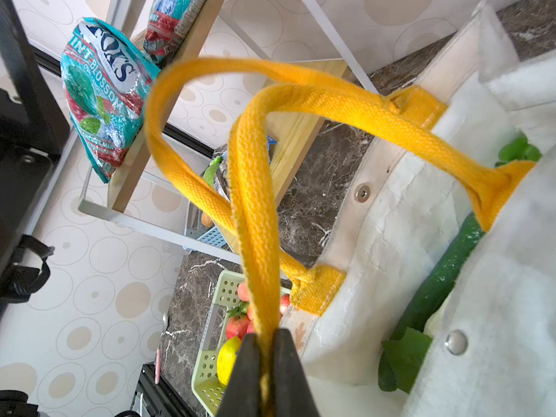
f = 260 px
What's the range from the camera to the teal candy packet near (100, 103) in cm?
25.6
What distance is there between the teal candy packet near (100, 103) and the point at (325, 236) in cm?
37.8
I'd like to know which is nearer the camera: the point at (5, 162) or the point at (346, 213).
point at (5, 162)
